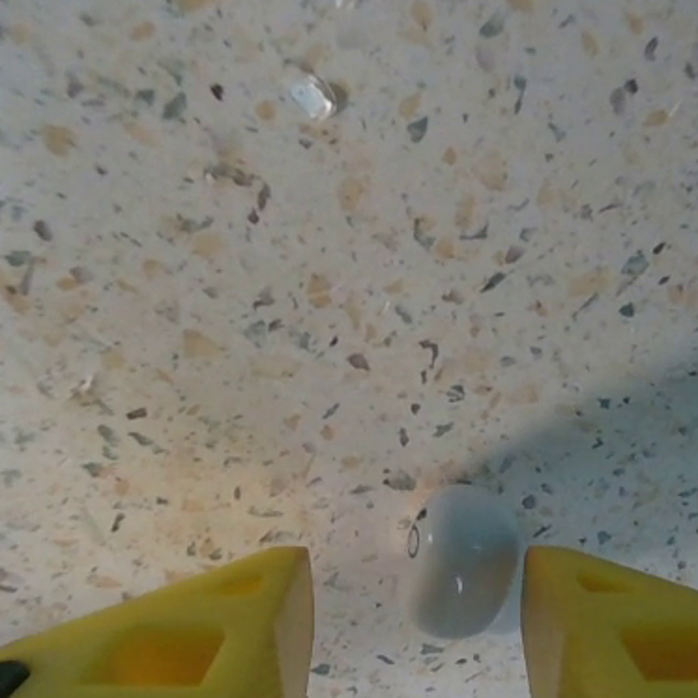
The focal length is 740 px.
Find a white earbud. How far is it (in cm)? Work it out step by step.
Location: (465, 538)
Opposite edges: (458, 636), (468, 485)
Size in pixels = sqrt((468 - 458)^2 + (636 - 485)^2) = 151 px
Physical size: about 2.0 cm
Depth = focal length * physical size / size in pixels = 740 * 2.0 / 151 = 9.8 cm
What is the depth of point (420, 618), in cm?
9.8
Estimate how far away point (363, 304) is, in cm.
8.5
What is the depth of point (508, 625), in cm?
12.0
